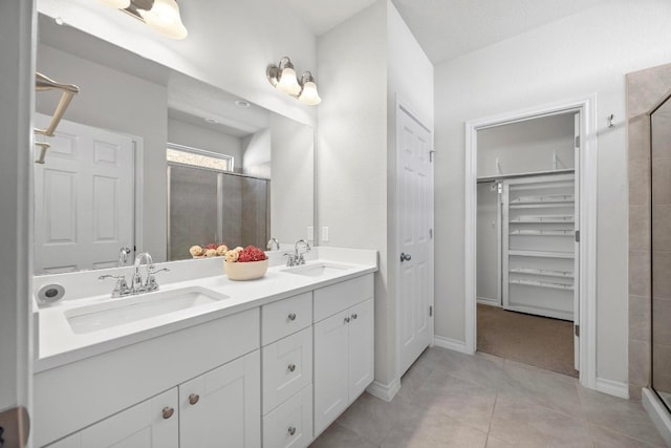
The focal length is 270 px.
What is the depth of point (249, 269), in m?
1.46
